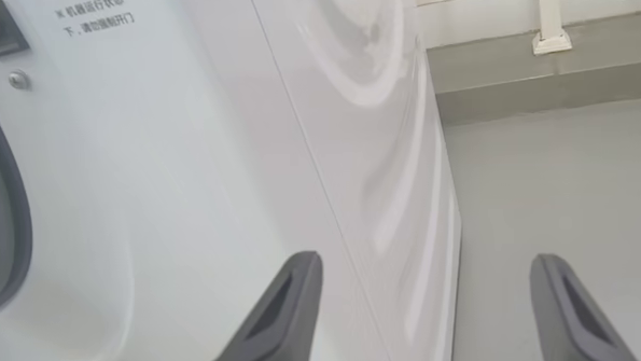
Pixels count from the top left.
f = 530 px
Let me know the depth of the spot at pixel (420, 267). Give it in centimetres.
~45.9 centimetres
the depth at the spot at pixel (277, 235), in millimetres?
~235 millimetres
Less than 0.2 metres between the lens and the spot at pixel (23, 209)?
no
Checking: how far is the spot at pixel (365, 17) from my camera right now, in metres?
~0.391 metres
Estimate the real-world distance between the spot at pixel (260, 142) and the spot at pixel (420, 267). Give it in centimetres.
~27.6 centimetres
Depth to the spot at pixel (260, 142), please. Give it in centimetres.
~22.4 centimetres
